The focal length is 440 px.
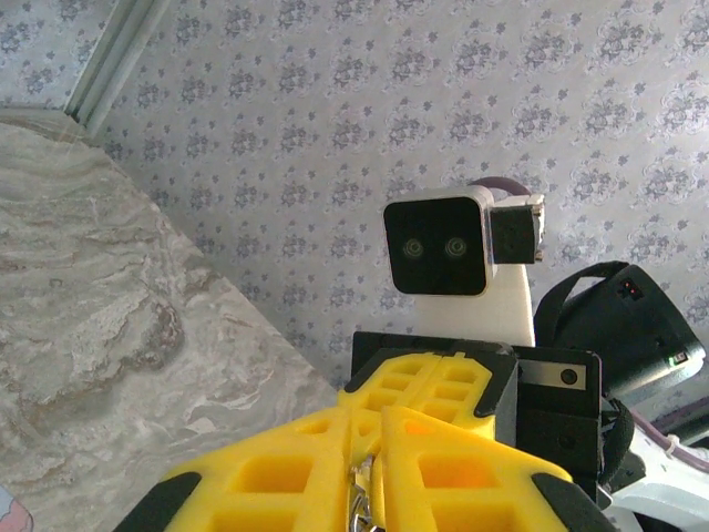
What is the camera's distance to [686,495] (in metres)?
0.293

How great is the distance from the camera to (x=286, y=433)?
76 millimetres

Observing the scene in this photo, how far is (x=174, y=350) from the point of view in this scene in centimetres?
54.9

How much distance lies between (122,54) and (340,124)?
1.268ft

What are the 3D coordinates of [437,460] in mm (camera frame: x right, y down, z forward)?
(14, 32, 71)

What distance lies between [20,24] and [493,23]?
0.624 meters

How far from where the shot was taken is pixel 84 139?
0.684 m

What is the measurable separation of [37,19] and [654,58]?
0.803 metres

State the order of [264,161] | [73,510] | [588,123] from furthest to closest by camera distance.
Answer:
[264,161]
[588,123]
[73,510]

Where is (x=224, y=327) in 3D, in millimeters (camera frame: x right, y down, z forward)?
(-187, 90, 635)

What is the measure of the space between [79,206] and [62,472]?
1.164 feet

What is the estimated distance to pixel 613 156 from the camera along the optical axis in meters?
0.570

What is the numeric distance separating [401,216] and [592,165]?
539 mm

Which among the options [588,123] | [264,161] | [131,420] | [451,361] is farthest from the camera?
[264,161]

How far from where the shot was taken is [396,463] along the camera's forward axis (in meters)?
0.067

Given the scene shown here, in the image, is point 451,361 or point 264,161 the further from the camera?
point 264,161

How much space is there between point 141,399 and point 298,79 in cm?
48.2

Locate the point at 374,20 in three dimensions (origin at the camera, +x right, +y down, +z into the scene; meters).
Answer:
(0.032, -0.339, 0.596)

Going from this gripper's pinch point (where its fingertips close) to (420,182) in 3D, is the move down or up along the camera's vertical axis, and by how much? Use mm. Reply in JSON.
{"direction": "up", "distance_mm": 158}

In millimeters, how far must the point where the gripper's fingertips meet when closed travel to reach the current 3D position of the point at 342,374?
680

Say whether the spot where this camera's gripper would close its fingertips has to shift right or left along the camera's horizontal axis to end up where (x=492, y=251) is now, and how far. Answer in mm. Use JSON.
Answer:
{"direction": "right", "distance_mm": 47}

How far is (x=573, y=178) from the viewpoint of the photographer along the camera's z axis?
59.0cm

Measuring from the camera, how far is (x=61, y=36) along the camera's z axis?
2.058ft

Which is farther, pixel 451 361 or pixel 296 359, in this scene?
pixel 296 359

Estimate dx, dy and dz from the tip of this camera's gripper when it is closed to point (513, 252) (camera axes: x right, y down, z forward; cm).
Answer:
(5.4, -3.9, 5.8)

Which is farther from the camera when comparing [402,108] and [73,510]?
[402,108]

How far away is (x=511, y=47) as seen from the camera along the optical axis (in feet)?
1.857
